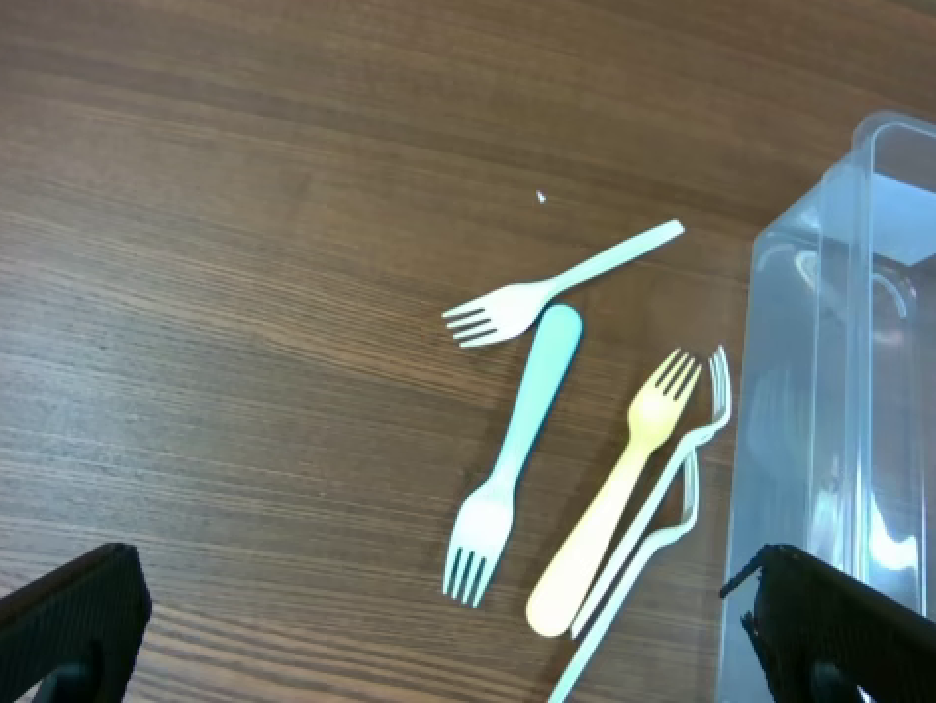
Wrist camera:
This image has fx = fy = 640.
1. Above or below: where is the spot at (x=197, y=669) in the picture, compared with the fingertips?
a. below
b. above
a
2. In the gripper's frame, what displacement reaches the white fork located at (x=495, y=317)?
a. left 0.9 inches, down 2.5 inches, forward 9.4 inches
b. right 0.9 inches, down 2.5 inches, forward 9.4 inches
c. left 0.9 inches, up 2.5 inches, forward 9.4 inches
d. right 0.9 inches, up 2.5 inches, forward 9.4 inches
b
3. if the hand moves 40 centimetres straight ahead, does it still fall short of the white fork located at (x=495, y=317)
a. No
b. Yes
a
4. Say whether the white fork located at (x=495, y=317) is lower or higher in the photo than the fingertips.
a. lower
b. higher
b
